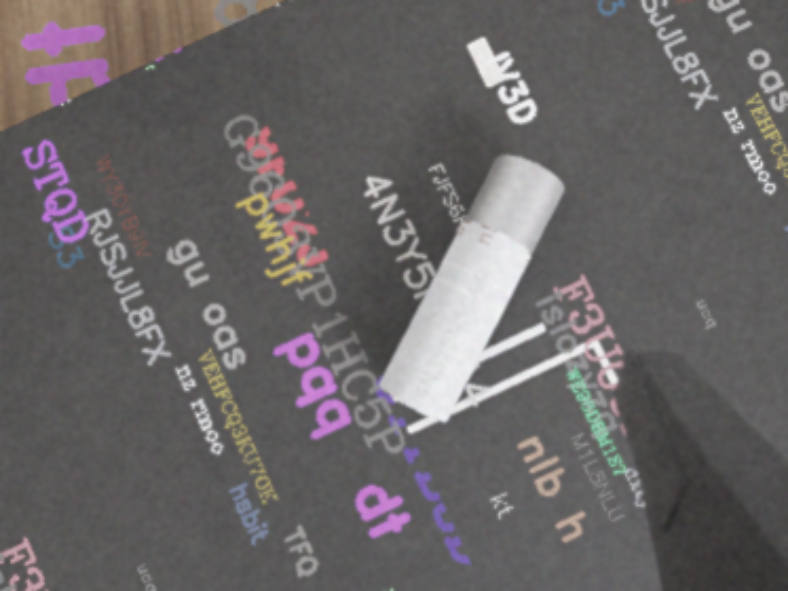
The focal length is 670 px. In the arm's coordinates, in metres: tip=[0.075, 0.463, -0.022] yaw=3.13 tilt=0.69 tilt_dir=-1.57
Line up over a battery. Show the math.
Battery: pixel (472, 286)
Going straight down, the gripper lands at: (335, 350)
Error right in the picture ≈ 0.026 m
Error up in the picture ≈ 0.013 m
Picture right, in the arm's axes = (cos(yaw), sin(yaw)) = (cos(3.13), sin(3.13)) = (-1.000, 0.012)
Picture up, in the arm's axes = (-sin(yaw), cos(yaw)) = (-0.012, -1.000)
Move = error right × picture right + error up × picture up = 0.026 × (-1.000, 0.012) + 0.013 × (-0.012, -1.000) = (-0.026, -0.013) m
Target = tip + move = (0.075, 0.463) + (-0.026, -0.013) = (0.049, 0.450) m
Length of the move = √((-0.026)² + (-0.013)²) = 0.029 m
Lined up before the move (within 0.02 m)? 0.029 ≥ 0.02, so no
